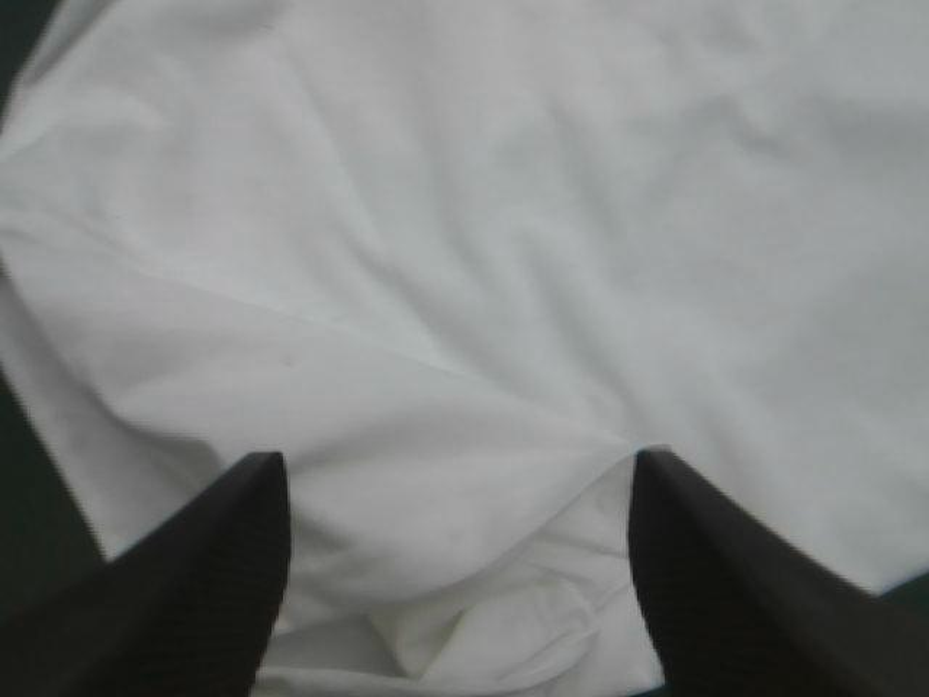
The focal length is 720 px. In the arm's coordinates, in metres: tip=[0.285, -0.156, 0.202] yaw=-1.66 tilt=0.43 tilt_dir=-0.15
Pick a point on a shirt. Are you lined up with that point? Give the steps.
Shirt: at (478, 263)
Spot straight below the gripper: (456, 435)
Gap right in the picture ≈ 0.009 m
Gap up in the picture ≈ 0.056 m
Picture right, in the arm's axes = (cos(yaw), sin(yaw)) = (cos(-1.66), sin(-1.66)) = (-0.089, -0.996)
Picture up, in the arm's axes = (-sin(yaw), cos(yaw)) = (0.996, -0.089)
Move = gap right × picture right + gap up × picture up = 0.009 × (-0.089, -0.996) + 0.056 × (0.996, -0.089) = (0.055, -0.014) m
Goal = tip + move = (0.285, -0.156) + (0.055, -0.014) = (0.340, -0.170) m
Length of the move = √(0.055² + (-0.014)²) = 0.057 m
Lined up (within 0.02 m)? 0.057 ≥ 0.02, so no
